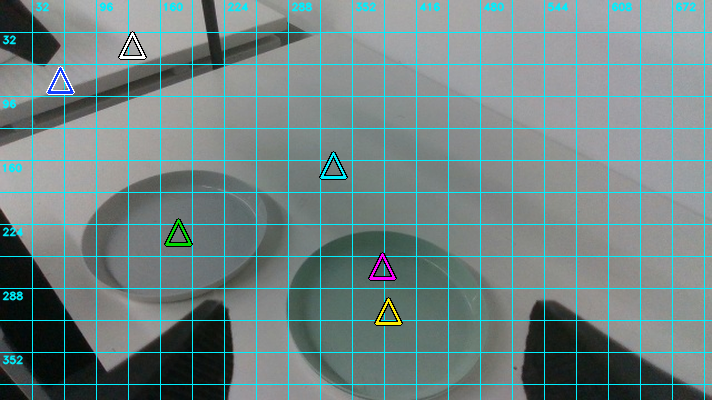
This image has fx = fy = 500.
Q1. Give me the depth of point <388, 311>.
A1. 466 millimetres

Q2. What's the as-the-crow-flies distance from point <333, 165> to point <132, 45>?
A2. 480 millimetres

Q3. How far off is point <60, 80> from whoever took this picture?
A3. 772 millimetres

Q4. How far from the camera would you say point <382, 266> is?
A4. 507 millimetres

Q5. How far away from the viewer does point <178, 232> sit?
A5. 539 millimetres

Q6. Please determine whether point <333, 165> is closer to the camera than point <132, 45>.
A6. yes

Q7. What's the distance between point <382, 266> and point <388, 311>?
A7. 55 millimetres

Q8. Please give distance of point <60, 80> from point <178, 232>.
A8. 411 millimetres

